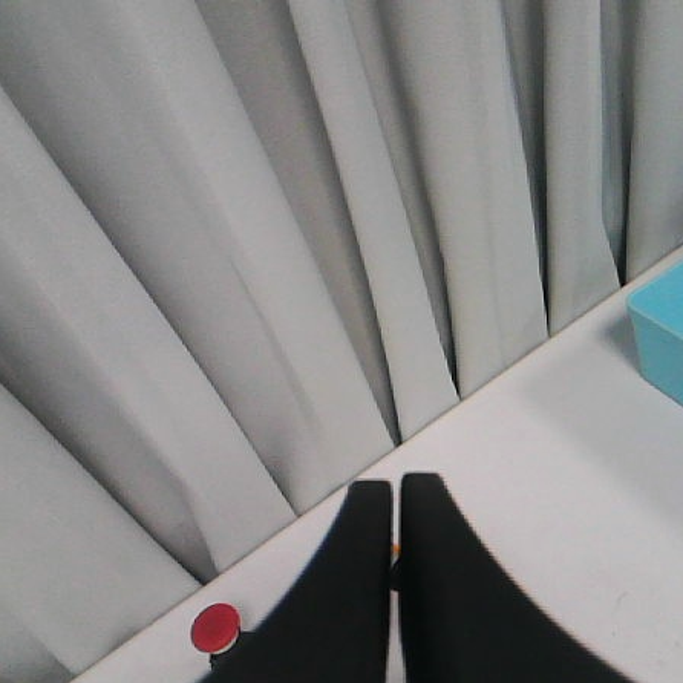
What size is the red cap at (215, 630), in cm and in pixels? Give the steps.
Actual size ≈ 3.5 cm
Edge pixels: (215, 604), (215, 653)
Apparent size = 653 - 604 = 49 px
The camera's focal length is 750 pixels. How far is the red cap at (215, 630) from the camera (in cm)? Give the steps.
Depth = focal length × actual size / apparent size = 750 × 3.5 / 49 = 53.6 cm
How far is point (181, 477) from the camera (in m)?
0.586
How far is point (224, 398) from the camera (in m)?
0.619
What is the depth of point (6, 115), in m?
0.390
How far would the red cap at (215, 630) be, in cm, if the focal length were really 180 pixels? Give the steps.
Depth = focal length × actual size / apparent size = 180 × 3.5 / 49 = 12.9 cm
